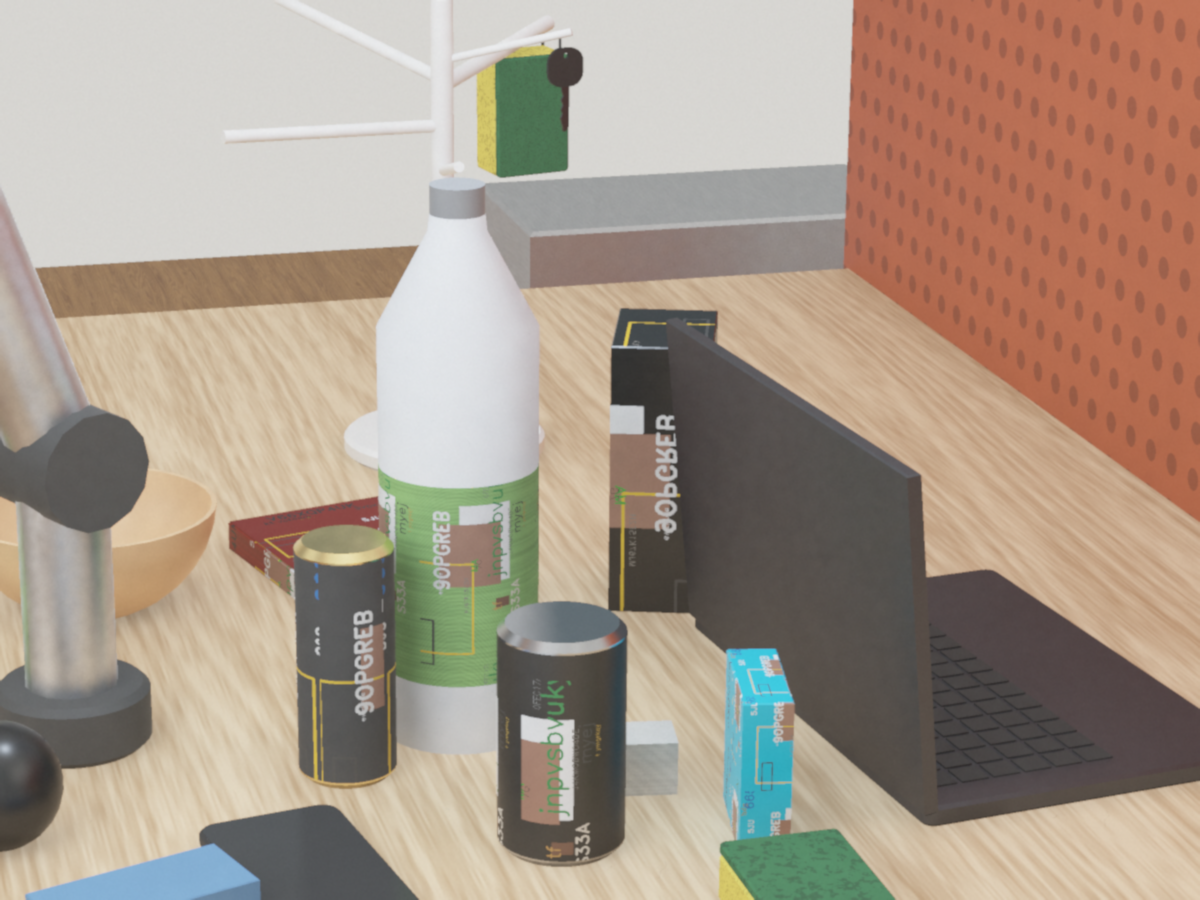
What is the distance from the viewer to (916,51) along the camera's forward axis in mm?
2458

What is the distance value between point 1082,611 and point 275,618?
50.0cm

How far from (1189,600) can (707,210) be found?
1.10m

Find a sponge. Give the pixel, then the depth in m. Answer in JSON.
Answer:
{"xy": [520, 117], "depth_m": 2.169}

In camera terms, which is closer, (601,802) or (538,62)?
(601,802)

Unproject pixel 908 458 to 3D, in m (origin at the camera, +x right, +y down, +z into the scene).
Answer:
(0.221, 0.006, 2.147)

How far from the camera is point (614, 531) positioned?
6.030 ft

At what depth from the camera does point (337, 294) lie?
586.0 cm

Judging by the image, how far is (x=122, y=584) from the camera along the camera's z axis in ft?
5.87

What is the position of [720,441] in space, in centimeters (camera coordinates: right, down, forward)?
(6.9, -0.5, 172.1)

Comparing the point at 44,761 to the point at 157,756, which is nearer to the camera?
the point at 44,761

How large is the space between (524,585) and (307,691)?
135 mm

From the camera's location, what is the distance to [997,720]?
166.6 cm

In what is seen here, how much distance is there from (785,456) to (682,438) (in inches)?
6.01

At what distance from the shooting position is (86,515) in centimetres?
158.6

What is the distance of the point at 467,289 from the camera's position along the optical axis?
1580 millimetres

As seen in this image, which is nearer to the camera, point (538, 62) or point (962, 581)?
point (962, 581)

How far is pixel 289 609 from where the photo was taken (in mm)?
1853

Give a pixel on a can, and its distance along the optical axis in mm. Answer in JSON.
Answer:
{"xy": [345, 656], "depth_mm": 1574}
